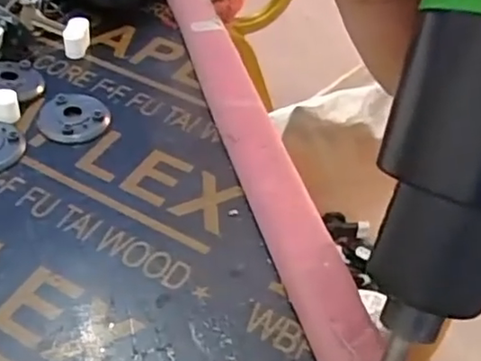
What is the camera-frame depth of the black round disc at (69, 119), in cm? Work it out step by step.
Edge pixels: (36, 119), (111, 119)
Physical span across the line of sight ≈ 4.4 cm
Span in pixels = 111 − 36 = 75 px
Focal length ≈ 590 px
Distance from the camera = focal length × physical span / span in pixels = 590 × 4.4 / 75 = 34.6 cm
